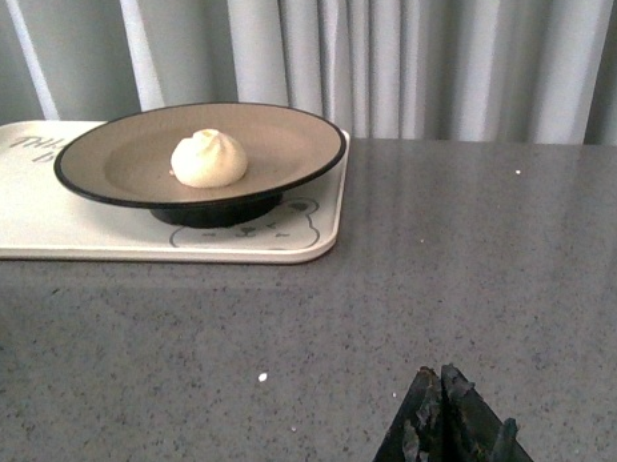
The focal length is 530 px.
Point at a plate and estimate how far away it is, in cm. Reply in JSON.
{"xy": [117, 163], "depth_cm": 44.6}
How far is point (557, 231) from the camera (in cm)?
44.4
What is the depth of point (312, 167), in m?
0.436
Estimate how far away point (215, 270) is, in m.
0.377
